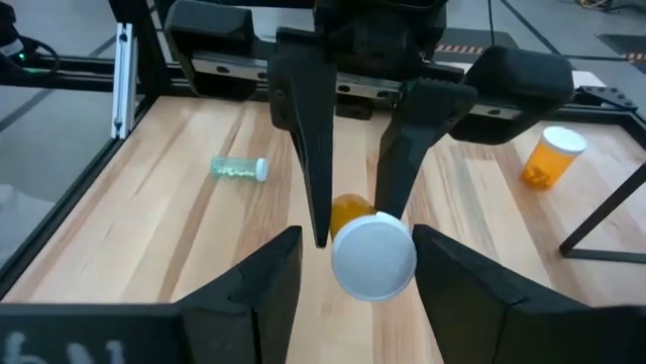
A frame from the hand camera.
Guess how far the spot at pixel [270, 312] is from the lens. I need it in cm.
6.7 cm
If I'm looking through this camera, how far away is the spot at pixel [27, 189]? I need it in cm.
36.6 cm
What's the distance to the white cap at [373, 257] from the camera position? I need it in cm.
9.6 cm
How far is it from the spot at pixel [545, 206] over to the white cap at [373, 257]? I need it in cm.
37.4 cm
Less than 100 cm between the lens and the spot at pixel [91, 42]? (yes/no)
no
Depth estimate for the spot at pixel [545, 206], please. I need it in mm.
380 mm
